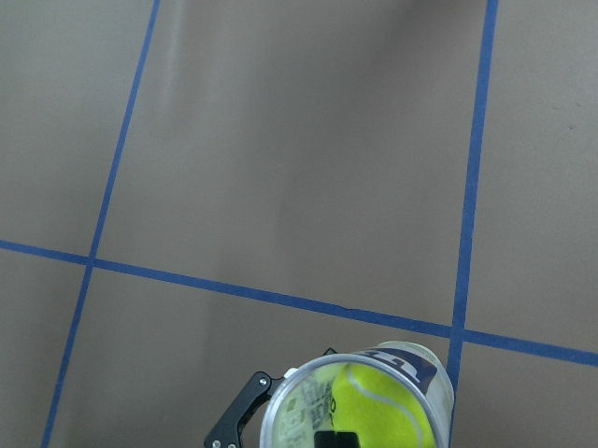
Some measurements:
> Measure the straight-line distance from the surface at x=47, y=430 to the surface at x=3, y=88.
about 46.9 cm
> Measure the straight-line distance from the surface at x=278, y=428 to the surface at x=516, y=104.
about 33.6 cm
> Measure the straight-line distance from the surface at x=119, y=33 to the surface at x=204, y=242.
about 31.7 cm
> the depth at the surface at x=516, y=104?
about 38.2 cm
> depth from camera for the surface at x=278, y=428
about 21.4 cm
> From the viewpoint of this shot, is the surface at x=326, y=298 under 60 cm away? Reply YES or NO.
YES
